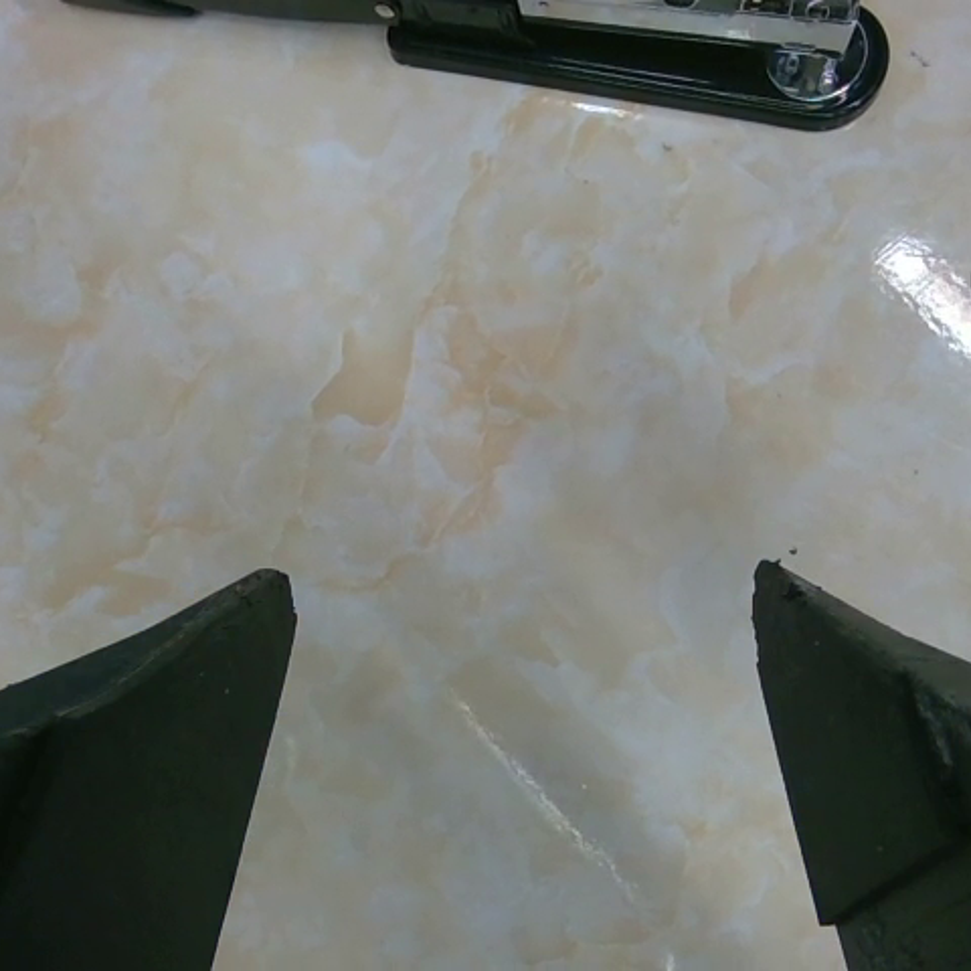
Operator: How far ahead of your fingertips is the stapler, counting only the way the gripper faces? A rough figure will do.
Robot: 16 cm from the fingertips.
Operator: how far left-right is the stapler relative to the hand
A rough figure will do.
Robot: I'd say 7 cm to the right.
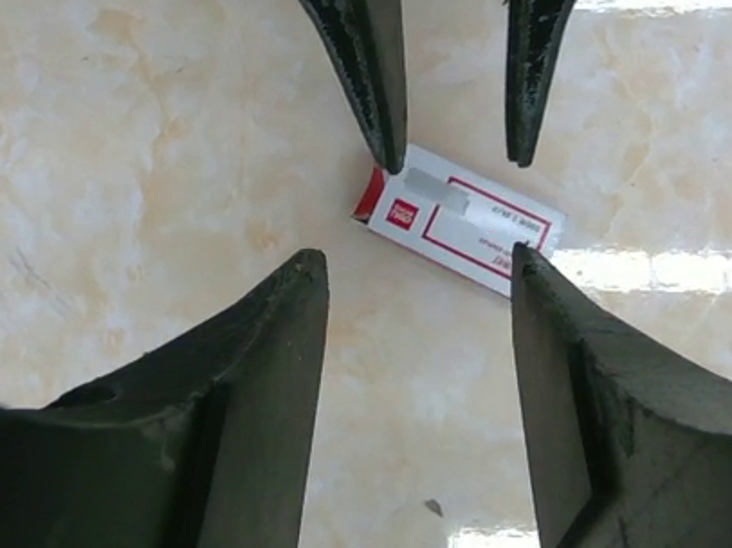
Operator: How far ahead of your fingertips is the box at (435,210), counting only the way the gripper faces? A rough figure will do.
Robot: 9 cm from the fingertips.
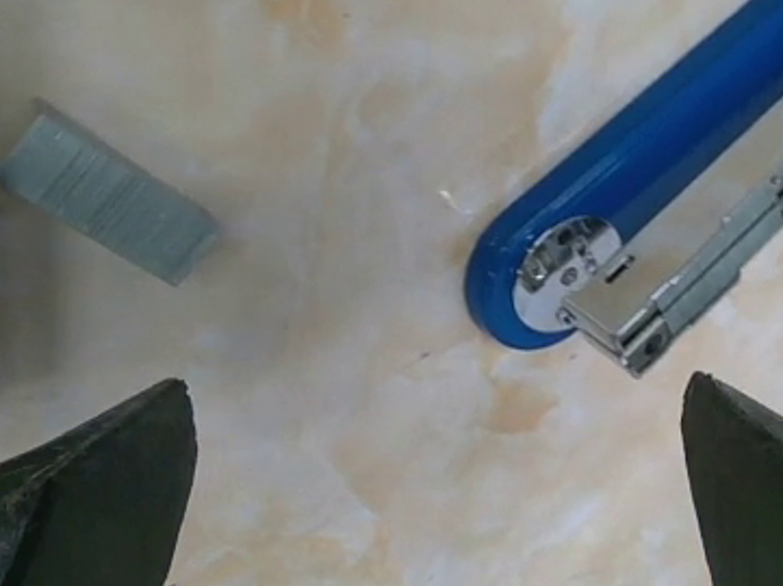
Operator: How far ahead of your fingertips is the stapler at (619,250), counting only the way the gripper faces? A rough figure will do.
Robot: 4 cm from the fingertips.
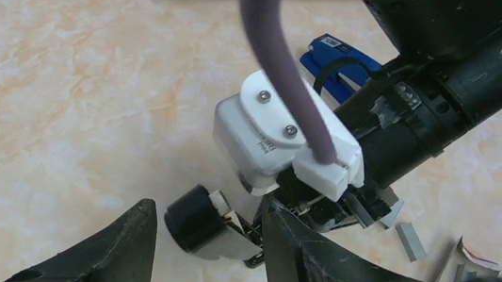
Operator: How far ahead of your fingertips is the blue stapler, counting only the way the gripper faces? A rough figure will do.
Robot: 27 cm from the fingertips.
